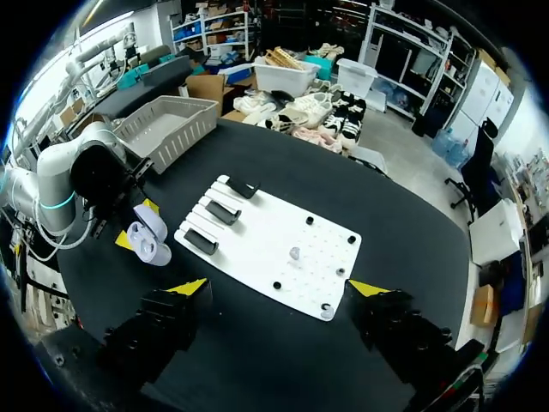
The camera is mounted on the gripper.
Query: Looking at this photo, is the spot at column 334, row 201 farther from the camera than the spot at column 224, row 234?
Result: Yes.
Query: Please tell me the depth of the spot at column 370, row 166 as seen from the camera. Use a full sentence.
Result: The spot at column 370, row 166 is at a depth of 1.249 metres.
Query: What's the distance from my viewpoint to the spot at column 424, row 168? Use a full sentence.
Result: Looking through the camera, the spot at column 424, row 168 is about 1.564 metres away.
Query: The spot at column 224, row 234 from the spot at column 334, row 201, distance? Use a full sentence.
Result: In the real scene, the spot at column 224, row 234 and the spot at column 334, row 201 are separated by 0.215 metres, point to point.
Query: Can you tell me whether the spot at column 357, row 221 or the spot at column 319, row 144 is closer to the camera? Use a full sentence.
Result: The spot at column 357, row 221 and the spot at column 319, row 144 differ in depth, and the closer of them is the spot at column 357, row 221.
